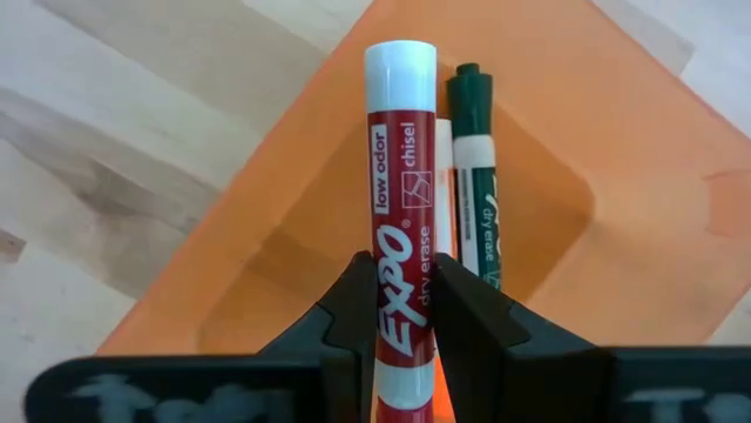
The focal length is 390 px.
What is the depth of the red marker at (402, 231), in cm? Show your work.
Real span ≈ 1.5 cm
Opposite edges: (372, 231), (433, 231)
Apparent span = 433 - 372 = 61 px
Depth = focal length · real span / apparent span = 390 · 1.5 / 61 = 9.6 cm
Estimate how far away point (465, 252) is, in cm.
15.1
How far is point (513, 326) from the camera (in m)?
0.066
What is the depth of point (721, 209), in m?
0.171
